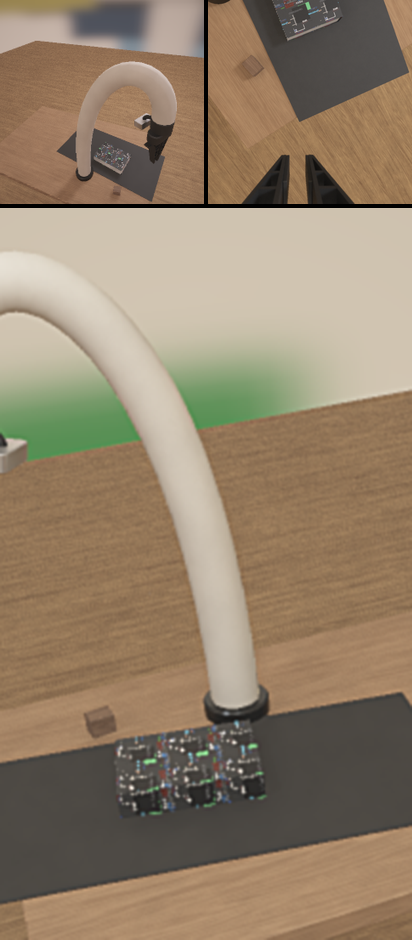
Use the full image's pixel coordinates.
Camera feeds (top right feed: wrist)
- What's the left/right, up/down, in/out move that gets the jaws onto the block located at (252, 66)? Use centimetres.
- Left by 9.0 centimeters / up by 9.5 centimeters / forward by 23.9 centimeters.
